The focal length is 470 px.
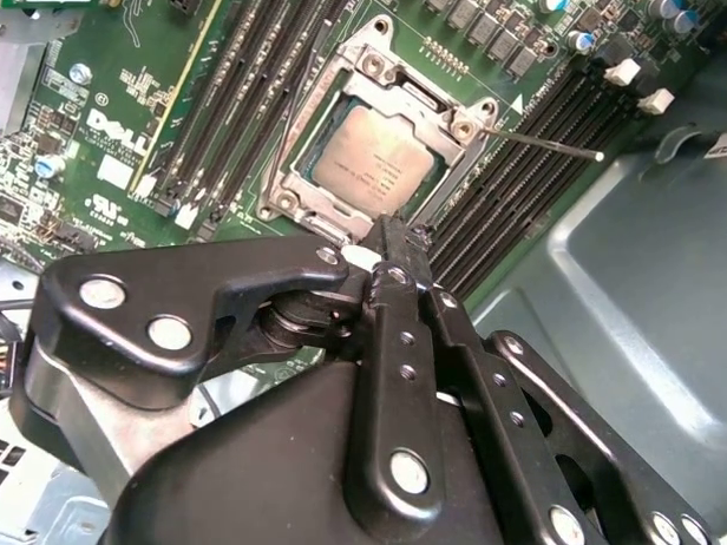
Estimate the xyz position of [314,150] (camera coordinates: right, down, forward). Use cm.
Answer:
(-2.1, -5.3, 20.2)

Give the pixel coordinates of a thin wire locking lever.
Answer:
[542, 143]

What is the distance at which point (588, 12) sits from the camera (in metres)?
0.18

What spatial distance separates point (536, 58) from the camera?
18.9 centimetres

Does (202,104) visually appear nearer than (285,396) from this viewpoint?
No

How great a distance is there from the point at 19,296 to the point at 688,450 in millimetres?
312

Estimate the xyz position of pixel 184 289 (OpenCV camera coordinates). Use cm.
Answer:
(-3.0, 0.3, 7.8)

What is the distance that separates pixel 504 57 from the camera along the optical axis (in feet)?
0.60

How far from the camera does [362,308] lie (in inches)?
4.44

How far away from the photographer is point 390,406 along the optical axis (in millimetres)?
72

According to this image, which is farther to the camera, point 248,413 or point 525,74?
point 525,74

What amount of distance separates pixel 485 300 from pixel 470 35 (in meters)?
0.13

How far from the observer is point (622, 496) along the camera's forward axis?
84mm

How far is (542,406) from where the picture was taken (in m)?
0.10

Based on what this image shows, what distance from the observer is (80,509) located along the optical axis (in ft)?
0.66

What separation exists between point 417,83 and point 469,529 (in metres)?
0.17

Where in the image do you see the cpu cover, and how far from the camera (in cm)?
(380,77), 18.8 cm

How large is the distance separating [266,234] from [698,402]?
180 mm

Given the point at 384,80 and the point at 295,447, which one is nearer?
the point at 295,447
